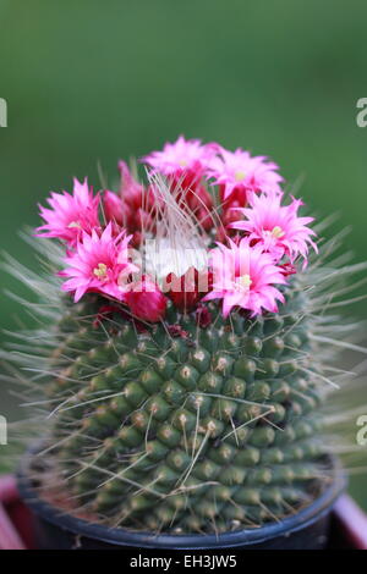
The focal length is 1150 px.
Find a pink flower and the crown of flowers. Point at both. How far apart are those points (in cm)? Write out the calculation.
Pink flower: at (277, 226), depth: about 28.4 cm
Crown of flowers: at (184, 232), depth: about 29.3 cm
Difference across the image: about 2.3 cm
Depth difference = 29.3 - 28.4 = 0.9 cm
Distance = sqrt(difference across the image^2 + depth difference^2) = sqrt(2.3^2 + 0.9^2) = 2.5 cm
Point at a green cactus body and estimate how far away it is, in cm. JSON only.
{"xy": [189, 417], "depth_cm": 28.0}
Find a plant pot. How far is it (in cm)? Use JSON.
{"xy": [115, 539], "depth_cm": 29.0}
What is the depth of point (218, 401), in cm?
28.2
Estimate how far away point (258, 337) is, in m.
0.288
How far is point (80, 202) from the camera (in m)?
0.296
